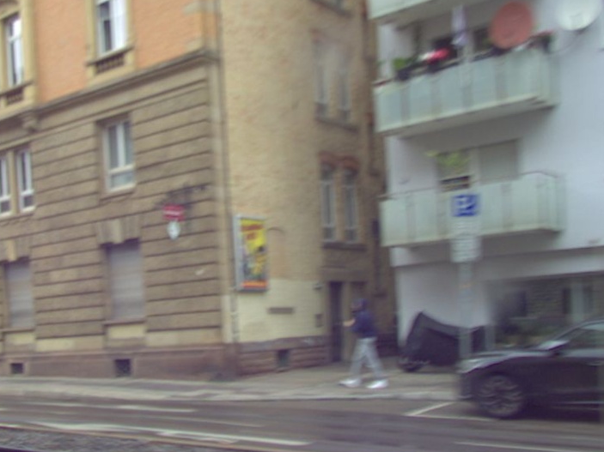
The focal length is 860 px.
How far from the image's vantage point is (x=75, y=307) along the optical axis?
23402 millimetres

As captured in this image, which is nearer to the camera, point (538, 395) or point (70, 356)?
point (538, 395)

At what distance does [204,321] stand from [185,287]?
3.44ft

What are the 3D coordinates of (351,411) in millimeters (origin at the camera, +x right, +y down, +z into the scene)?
(902, 3333, 16095)

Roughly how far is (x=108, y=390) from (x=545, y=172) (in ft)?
36.6

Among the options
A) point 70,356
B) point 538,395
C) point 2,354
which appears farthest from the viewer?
point 2,354

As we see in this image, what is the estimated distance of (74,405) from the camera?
18881 mm

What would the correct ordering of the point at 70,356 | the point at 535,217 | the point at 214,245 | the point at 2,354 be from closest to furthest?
the point at 535,217, the point at 214,245, the point at 70,356, the point at 2,354

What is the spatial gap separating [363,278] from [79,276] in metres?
8.66

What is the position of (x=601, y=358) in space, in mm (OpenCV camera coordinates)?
(4291, 1923, 13553)

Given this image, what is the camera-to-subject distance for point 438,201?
67.8ft

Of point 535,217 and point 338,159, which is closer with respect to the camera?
point 535,217

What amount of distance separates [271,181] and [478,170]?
5.09 m

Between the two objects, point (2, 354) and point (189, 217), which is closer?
point (189, 217)

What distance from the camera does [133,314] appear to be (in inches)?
892

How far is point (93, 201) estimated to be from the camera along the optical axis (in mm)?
23180

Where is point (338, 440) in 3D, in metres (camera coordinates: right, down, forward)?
(0.50, 2.87, 11.92)

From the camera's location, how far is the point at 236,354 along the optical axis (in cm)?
2096

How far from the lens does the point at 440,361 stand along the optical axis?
68.3 ft

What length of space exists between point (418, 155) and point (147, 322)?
7.88 metres

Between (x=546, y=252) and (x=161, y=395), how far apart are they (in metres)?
9.17

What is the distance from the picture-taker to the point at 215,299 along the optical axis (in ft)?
68.5

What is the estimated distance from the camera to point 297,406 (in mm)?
17244
